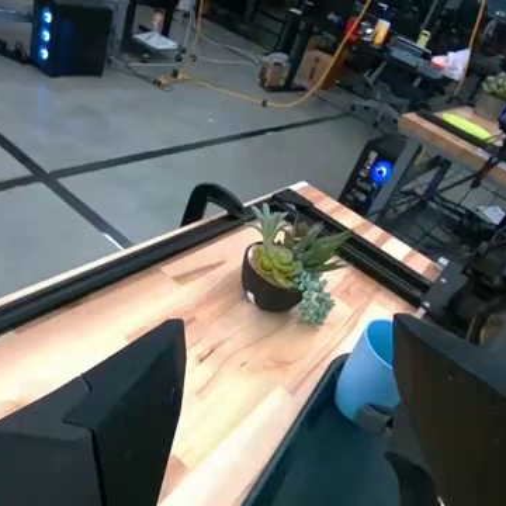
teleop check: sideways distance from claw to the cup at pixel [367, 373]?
0.11 m right

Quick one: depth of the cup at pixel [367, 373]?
0.47 m

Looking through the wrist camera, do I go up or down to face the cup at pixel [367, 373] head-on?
down

